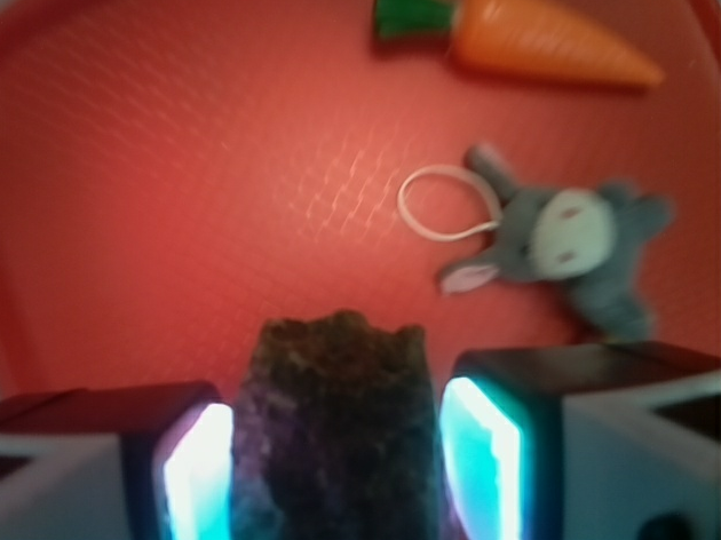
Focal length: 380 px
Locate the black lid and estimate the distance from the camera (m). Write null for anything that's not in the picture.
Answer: null
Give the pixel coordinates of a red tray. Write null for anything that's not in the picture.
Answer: <199, 166>
